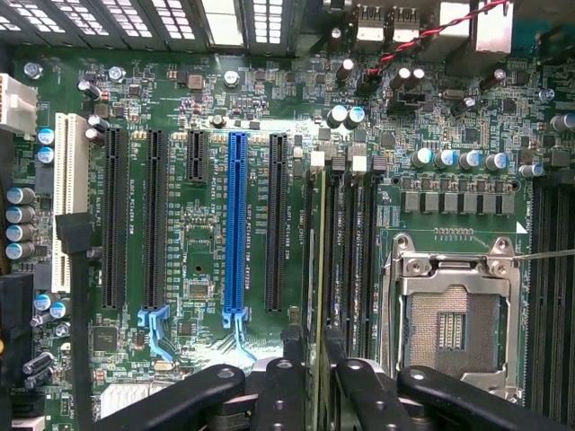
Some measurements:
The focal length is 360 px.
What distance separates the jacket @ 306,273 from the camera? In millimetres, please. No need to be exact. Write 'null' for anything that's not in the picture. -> null
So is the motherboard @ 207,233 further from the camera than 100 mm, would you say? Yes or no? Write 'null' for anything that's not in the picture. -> Yes.
